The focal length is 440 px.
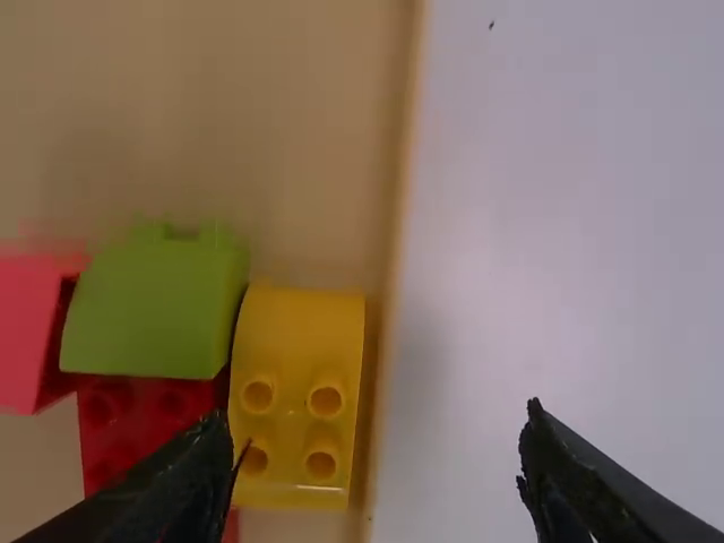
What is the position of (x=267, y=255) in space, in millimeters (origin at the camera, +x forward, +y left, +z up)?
(125, 29, 6)

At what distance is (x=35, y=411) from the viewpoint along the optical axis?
9.6cm

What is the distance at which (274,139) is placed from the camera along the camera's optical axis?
0.398 ft

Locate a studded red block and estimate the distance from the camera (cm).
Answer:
(140,424), 10.6 cm

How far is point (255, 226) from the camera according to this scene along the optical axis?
124mm

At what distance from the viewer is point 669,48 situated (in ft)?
0.41

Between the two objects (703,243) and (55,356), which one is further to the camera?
(703,243)

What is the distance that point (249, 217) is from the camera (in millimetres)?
123

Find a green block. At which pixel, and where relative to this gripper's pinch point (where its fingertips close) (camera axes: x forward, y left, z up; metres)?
[153,300], offset (0.003, 0.049, 0.029)

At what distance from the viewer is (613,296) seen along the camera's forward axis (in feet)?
0.43

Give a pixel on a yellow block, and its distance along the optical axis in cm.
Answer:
(301, 395), 10.5 cm

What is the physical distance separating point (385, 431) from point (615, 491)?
0.258 ft

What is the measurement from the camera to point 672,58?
4.99 inches

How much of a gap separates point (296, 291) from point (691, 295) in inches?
4.69

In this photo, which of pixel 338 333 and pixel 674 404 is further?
pixel 674 404

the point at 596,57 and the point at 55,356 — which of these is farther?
the point at 596,57

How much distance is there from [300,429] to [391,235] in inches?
2.24

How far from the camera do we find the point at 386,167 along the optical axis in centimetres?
12.4

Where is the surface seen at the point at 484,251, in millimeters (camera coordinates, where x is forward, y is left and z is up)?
(129, -33, 7)

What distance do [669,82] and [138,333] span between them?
157 mm
